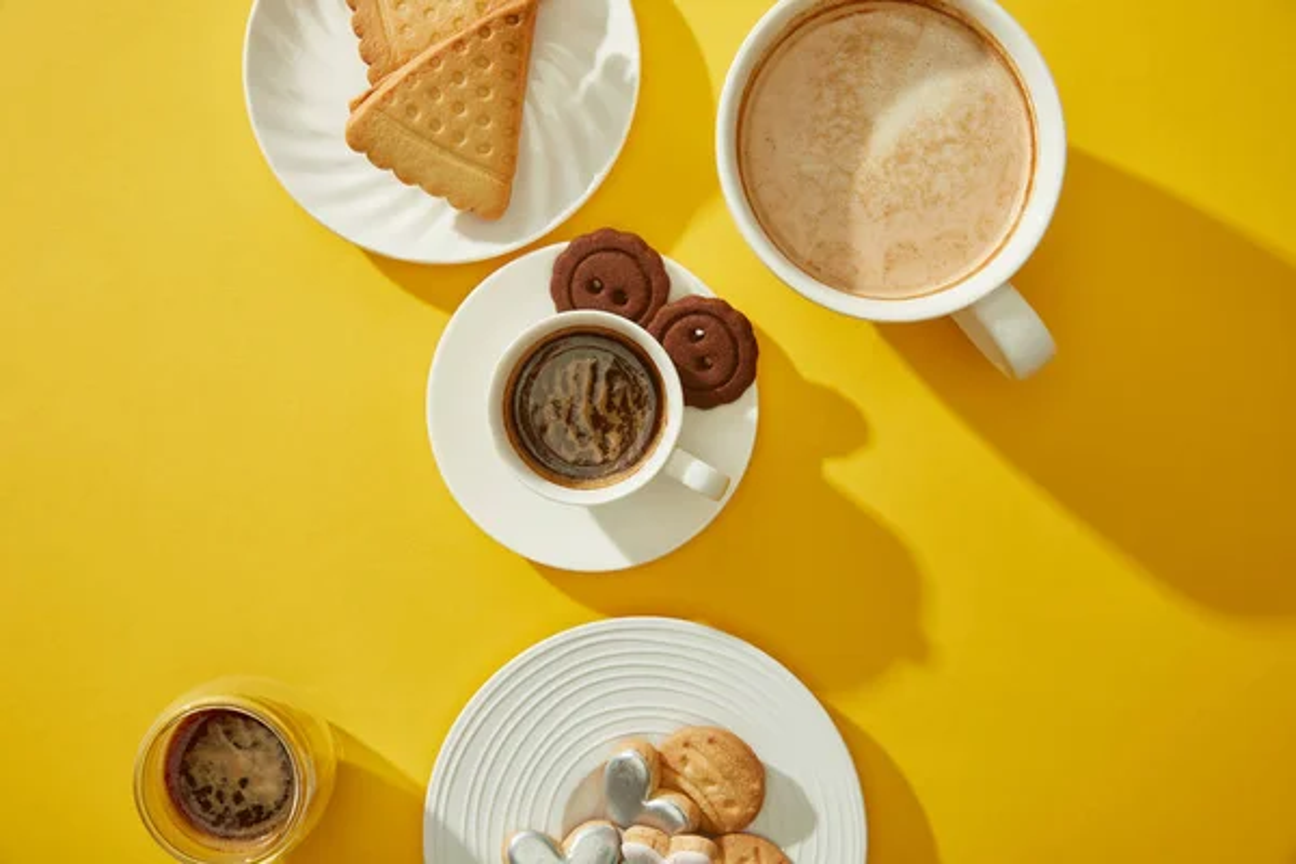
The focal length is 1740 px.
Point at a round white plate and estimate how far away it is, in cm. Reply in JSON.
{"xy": [528, 508], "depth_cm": 63.2}
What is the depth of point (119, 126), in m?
0.660
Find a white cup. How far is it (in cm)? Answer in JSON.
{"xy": [651, 461], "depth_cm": 60.5}
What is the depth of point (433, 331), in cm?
65.3
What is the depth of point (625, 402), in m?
0.627
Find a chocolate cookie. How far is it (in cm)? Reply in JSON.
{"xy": [610, 277], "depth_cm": 62.1}
